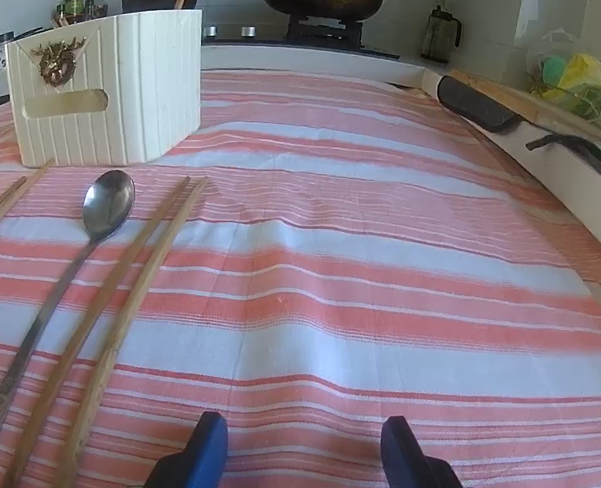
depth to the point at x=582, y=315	18 centimeters.
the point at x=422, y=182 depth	30 centimeters.
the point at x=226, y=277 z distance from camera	18 centimeters.
